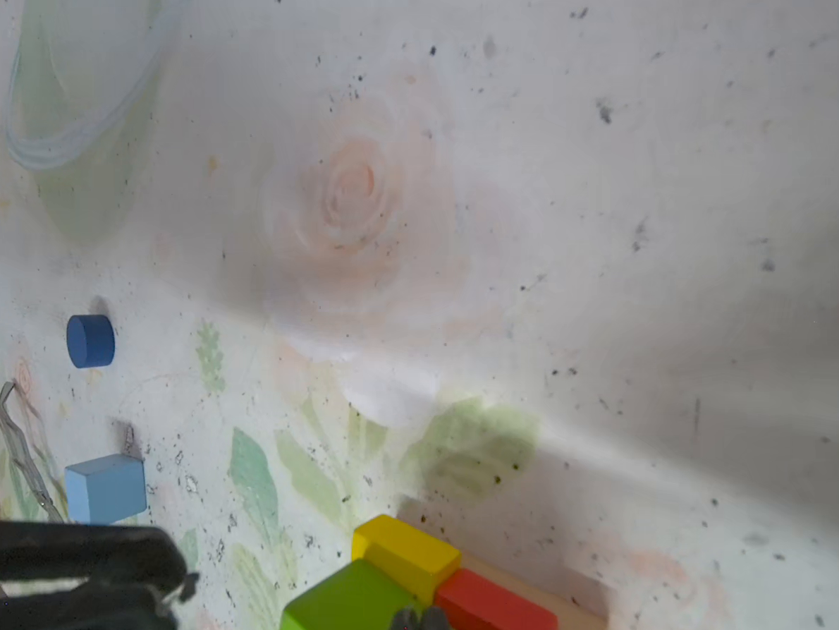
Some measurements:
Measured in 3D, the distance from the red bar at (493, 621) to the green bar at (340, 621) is 3.8 centimeters.
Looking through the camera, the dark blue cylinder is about 28.0 centimeters away.
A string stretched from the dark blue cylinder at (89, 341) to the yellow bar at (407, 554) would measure 24.9 centimeters.
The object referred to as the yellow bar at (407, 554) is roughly 3.1 centimeters long.
